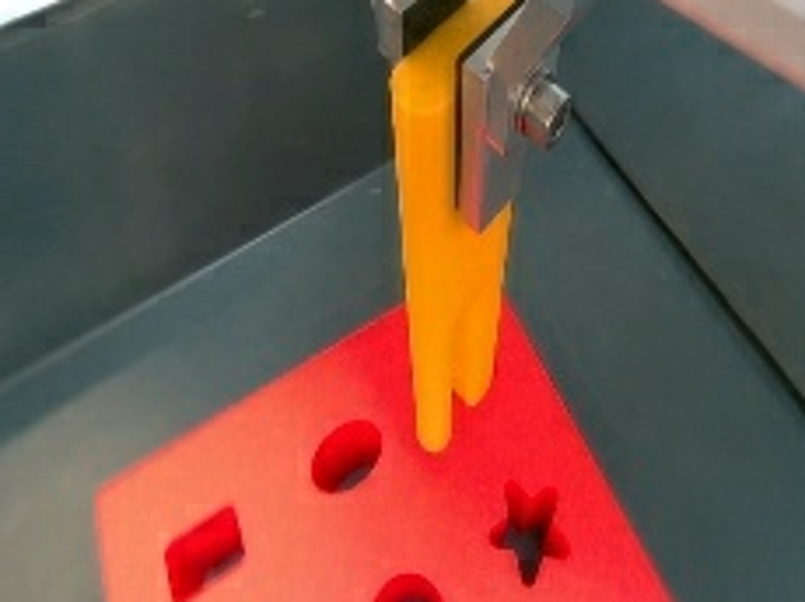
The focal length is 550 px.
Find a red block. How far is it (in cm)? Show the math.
Pixel: (257, 565)
Opposite edges: (99, 519), (624, 519)
Apparent size = 624 - 99 = 525 px
True size ≈ 25.7 cm
Depth = focal length * true size / apparent size = 550 * 25.7 / 525 = 26.9 cm
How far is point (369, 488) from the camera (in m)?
0.270
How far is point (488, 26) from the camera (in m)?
0.131
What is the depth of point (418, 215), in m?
0.147
